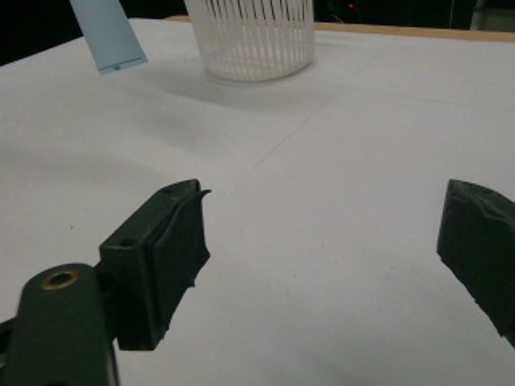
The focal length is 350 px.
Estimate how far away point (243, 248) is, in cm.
18.7
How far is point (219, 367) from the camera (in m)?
0.141
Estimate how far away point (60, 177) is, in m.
0.259
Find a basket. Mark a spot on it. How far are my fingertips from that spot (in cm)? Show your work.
Where the fingertips would meet: at (321, 219), depth ≈ 11.2 cm
Basket: at (255, 36), depth ≈ 31.4 cm
Forward = object depth − fingertip depth = 31.4 − 11.2 = 20.2 cm
Right of the fingertips ≈ -4.3 cm
Down from the fingertips ≈ -15.1 cm
Total distance = √(forward² + right² + down²) = √(20.2² + (-4.3)² + (-15.1)²) = 25.6 cm
